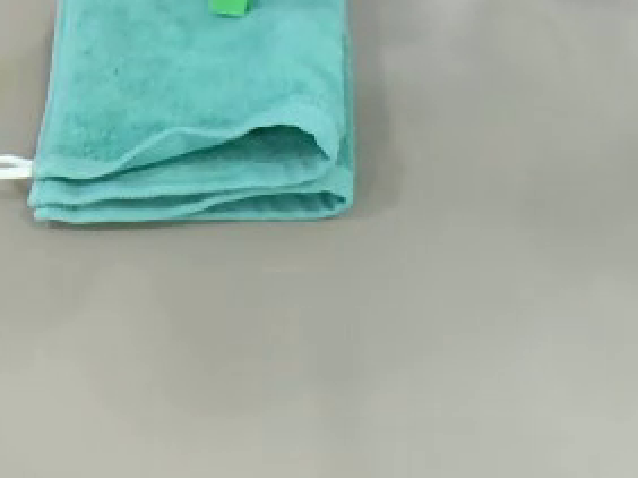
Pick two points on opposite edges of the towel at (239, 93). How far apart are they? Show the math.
Real span ~ 17.0 cm
Edges: (48, 97), (351, 91)
Span in the image = sqrt((351 - 48)**2 + (97 - 91)**2) = 303 px
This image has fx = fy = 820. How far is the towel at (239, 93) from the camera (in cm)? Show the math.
Distance = focal length * real span / span in the image = 820 * 17.0 / 303 = 46.0 cm
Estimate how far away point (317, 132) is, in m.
0.407
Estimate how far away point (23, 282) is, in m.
0.413
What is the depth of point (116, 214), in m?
0.424
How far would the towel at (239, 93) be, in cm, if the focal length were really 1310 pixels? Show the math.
Distance = focal length * real span / span in the image = 1310 * 17.0 / 303 = 73.5 cm
